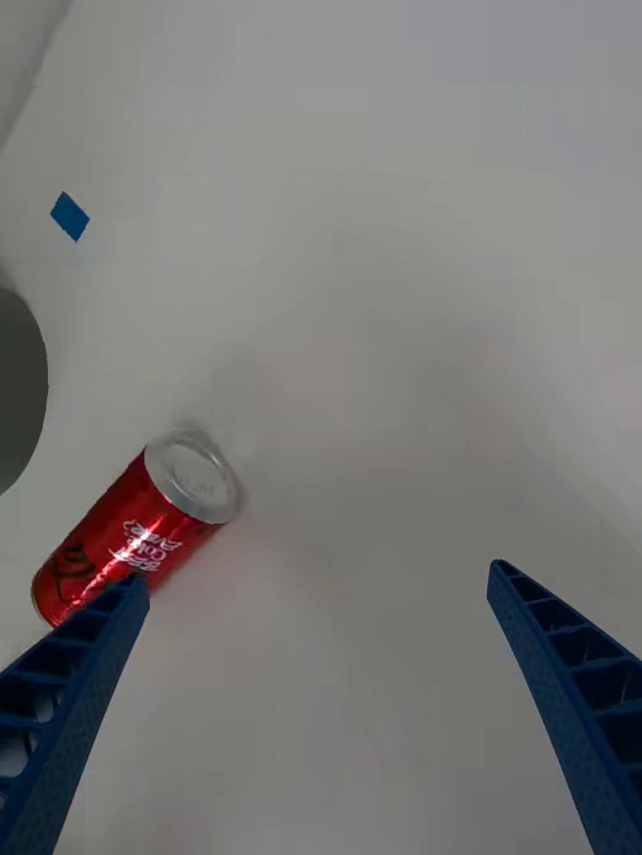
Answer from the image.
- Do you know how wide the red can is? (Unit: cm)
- 4.8 centimetres
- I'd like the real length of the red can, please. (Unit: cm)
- 11.4 centimetres
